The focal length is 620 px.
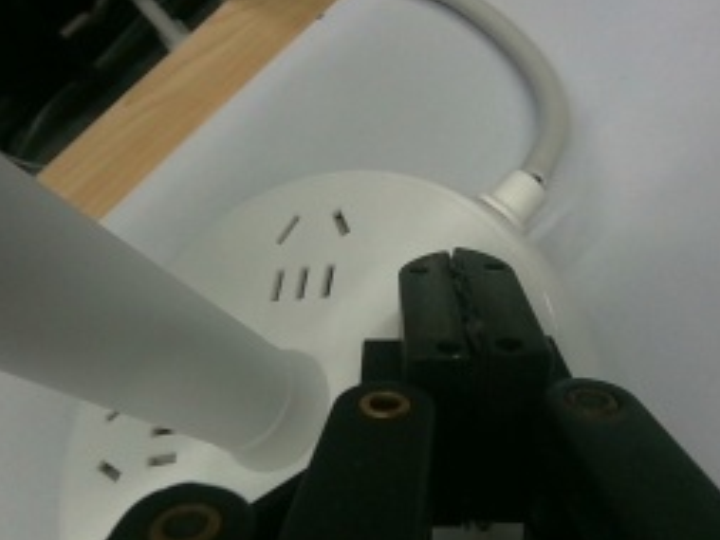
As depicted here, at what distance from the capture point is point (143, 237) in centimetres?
21.4

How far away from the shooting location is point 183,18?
1541 millimetres

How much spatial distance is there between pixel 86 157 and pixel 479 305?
26.6 centimetres

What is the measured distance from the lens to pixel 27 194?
70 millimetres

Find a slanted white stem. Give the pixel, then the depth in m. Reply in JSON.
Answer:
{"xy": [4, 297], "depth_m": 0.069}

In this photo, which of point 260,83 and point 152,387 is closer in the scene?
point 152,387

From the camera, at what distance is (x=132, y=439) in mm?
133

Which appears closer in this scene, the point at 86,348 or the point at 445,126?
the point at 86,348

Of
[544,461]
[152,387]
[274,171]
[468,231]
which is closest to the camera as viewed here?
[544,461]

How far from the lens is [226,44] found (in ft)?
0.95

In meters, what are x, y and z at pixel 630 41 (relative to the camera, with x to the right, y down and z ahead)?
(0.072, -0.061, 0.161)

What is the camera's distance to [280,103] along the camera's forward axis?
0.21 metres

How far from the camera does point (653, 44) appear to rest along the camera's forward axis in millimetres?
157

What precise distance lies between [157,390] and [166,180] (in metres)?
0.15

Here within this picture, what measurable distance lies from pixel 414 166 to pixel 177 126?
0.463ft

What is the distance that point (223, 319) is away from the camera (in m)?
0.10

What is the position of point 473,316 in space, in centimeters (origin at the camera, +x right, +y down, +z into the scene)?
(1.5, 0.6, 8.0)

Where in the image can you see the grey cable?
(502, 41)

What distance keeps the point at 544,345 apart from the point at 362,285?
0.187 ft
